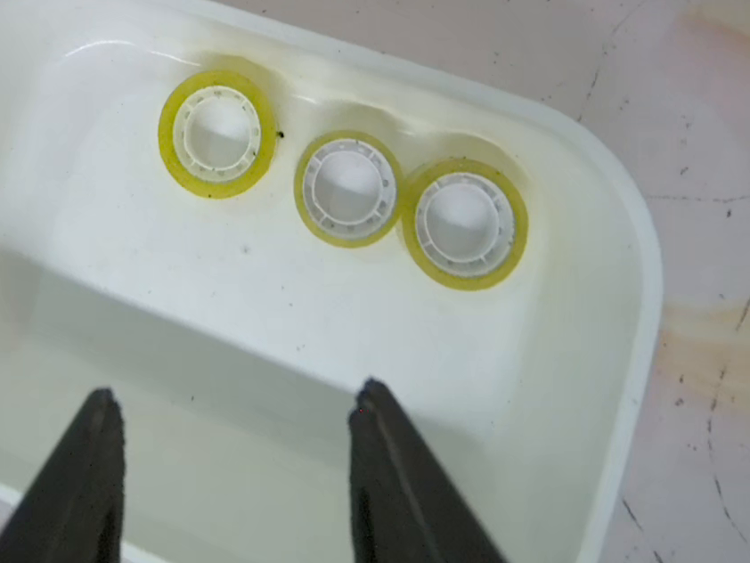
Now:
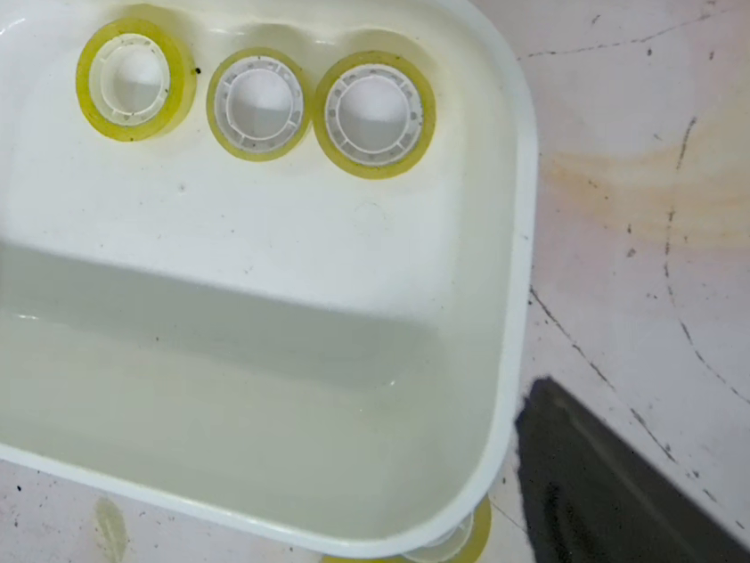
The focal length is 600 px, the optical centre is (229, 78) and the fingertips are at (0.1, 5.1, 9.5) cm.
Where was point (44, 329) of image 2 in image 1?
[70, 365]
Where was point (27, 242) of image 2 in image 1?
[68, 272]
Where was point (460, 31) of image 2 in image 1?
[583, 170]
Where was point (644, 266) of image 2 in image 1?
[689, 417]
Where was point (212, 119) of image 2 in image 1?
[298, 193]
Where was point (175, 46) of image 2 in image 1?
[269, 109]
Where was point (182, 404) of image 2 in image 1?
[215, 475]
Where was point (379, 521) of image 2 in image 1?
out of view
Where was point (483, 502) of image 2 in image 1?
out of view
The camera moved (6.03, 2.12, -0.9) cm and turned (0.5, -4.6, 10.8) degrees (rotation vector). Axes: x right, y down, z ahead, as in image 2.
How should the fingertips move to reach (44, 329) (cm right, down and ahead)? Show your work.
Same point in image 1: (70, 365)
Lens distortion: small
Without the rotation = (70, 365) rotated by (-0.5, 4.6, -10.8) degrees = (176, 387)
Parallax in x = 176 − 44 = 132 px
Pixels from centre = 176 − 229 = -53 px
Depth = (focal length × move right − pixels from centre × move ahead) / parallax = (600 × 6.03 − (-53) × (-0.9)) / 132 = (3618 − 47.7) / 132 = 3570.3 / 132 = 27.0 cm
Right of the camera ≈ -8.4 cm
Down from the camera ≈ 10.5 cm
From the fingertips = (right, down, depth) − fingertips = (-8.4, 10.5, 27.0) − (0.1, 5.1, 9.5) = (-8.5, 5.4, 17.5) cm
Between the fingers? no
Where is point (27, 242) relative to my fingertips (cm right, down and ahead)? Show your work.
Same point in image 1: (68, 272)
Lens distortion: small
Without the rotation = (68, 272) rotated by (-0.5, 4.6, -10.8) degrees = (157, 297)
Parallax in x = 157 − 27 = 130 px
Pixels from centre = 157 − 229 = -72 px
Depth = (focal length × move right − pixels from centre × move ahead) / parallax = (600 × 6.03 − (-72) × (-0.9)) / 130 = (3618 − 64.8) / 130 = 3553.2 / 130 = 27.3 cm
Right of the camera ≈ -9.3 cm
Down from the camera ≈ 7.0 cm
From the fingertips = (right, down, depth) − fingertips = (-9.3, 7.0, 27.3) − (0.1, 5.1, 9.5) = (-9.4, 1.9, 17.8) cm
Between the fingers? no
